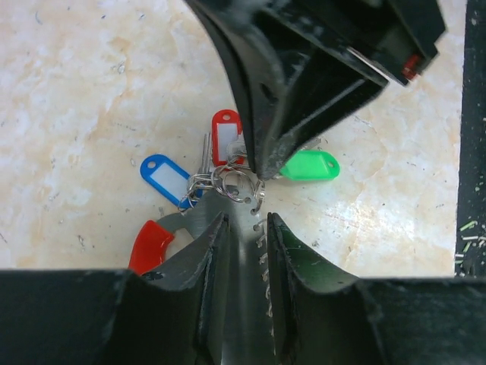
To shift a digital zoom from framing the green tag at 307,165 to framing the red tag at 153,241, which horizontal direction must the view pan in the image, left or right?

left

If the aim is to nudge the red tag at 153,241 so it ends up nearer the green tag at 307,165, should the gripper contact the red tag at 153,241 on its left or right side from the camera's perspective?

left

